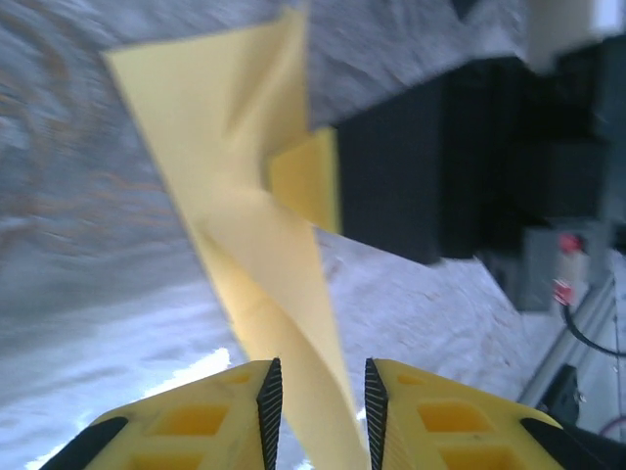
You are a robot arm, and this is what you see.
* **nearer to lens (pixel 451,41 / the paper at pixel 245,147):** paper at pixel 245,147
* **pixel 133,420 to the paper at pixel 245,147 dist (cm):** 10.5
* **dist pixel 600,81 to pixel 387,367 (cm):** 7.7
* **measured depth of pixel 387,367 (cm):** 8.2
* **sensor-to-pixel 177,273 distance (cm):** 13.0
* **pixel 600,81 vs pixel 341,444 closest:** pixel 600,81
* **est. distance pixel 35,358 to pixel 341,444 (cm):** 13.9
